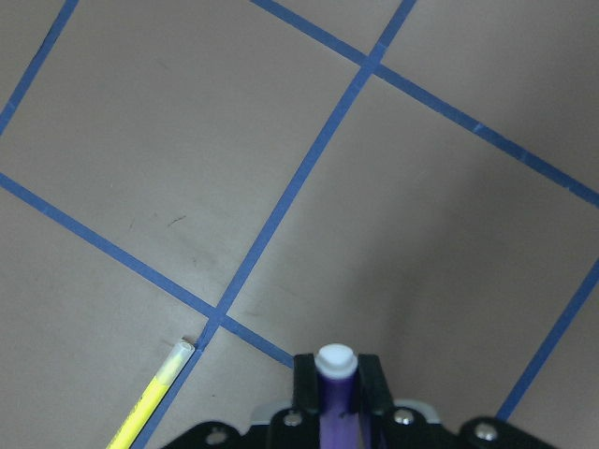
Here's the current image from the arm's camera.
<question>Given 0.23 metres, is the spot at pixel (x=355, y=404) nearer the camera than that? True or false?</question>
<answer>True.</answer>
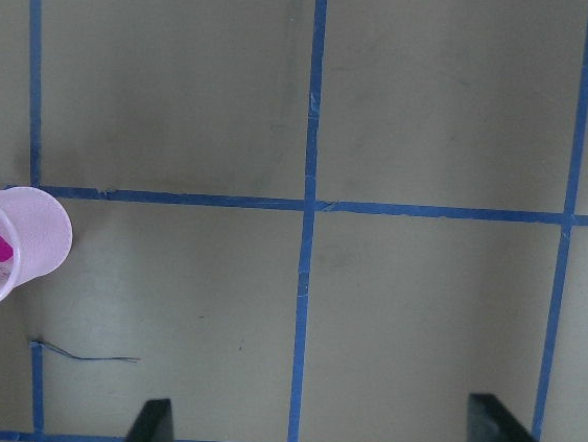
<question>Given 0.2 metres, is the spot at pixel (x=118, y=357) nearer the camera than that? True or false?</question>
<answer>False.</answer>
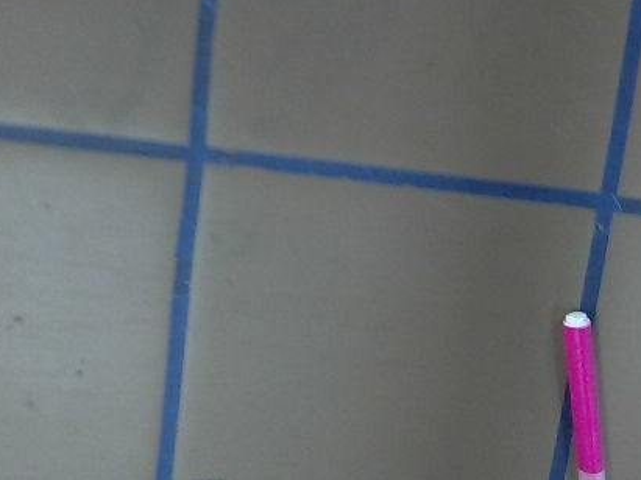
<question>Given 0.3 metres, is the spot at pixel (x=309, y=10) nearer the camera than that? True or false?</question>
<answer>False.</answer>
